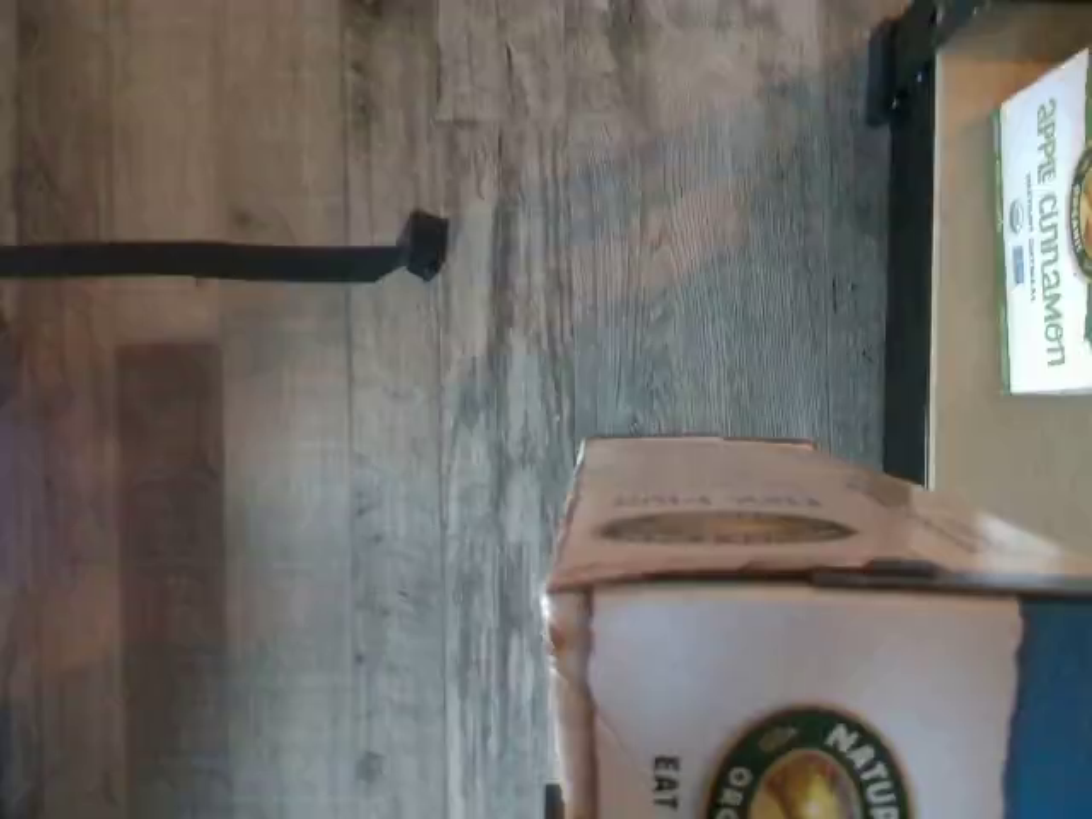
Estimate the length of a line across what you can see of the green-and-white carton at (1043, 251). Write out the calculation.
True span: about 12.3 cm
Edge pixels: (1043, 77), (1043, 391)
Span in pixels = 391 - 77 = 314 px
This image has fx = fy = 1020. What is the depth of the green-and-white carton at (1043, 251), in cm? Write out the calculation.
Distance = focal length * true span / span in pixels = 1020 * 12.3 / 314 = 40.0 cm
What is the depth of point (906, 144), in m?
0.495
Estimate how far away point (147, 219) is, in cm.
54.1
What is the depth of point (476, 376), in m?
0.536
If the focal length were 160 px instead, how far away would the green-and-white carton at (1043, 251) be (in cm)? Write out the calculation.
Distance = focal length * true span / span in pixels = 160 * 12.3 / 314 = 6.3 cm
